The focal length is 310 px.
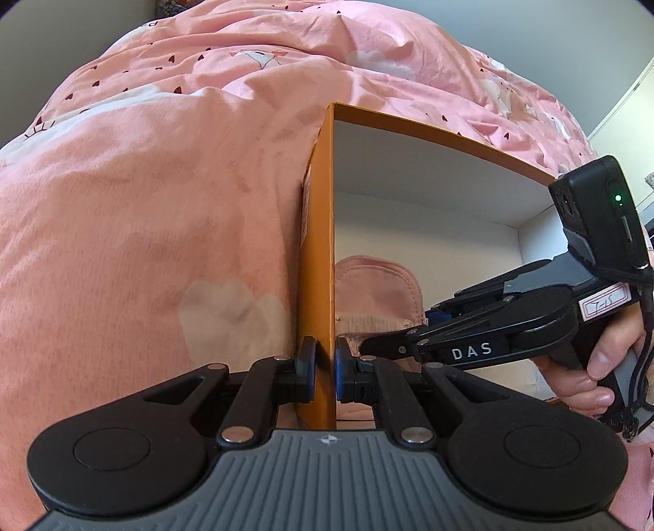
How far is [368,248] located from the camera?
293 mm

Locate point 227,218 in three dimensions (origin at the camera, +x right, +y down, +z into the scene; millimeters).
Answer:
(-69, -37, 199)

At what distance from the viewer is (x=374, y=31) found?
443mm

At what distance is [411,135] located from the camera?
228mm

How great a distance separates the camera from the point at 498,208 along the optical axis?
0.319m

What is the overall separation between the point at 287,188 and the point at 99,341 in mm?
206

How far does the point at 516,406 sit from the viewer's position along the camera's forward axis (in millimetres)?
62

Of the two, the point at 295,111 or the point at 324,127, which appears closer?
the point at 324,127

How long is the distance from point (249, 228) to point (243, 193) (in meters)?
0.031

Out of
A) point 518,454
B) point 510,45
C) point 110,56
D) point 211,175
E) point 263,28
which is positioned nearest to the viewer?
point 518,454

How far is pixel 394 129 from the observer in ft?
0.731

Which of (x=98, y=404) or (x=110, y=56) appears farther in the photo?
(x=110, y=56)

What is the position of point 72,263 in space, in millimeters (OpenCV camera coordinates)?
(-109, -4, 96)

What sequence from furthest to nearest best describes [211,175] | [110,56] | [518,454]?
[110,56], [211,175], [518,454]

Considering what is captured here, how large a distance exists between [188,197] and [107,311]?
0.303ft

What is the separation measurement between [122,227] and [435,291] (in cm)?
27.2

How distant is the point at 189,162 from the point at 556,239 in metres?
0.386

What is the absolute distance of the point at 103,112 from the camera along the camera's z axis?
15.0 cm

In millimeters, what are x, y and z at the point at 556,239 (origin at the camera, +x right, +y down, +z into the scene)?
(275, -41, 292)

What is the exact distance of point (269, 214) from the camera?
0.792ft

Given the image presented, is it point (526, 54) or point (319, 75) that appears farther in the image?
point (526, 54)

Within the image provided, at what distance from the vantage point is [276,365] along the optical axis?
99 millimetres

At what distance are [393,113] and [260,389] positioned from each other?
396mm
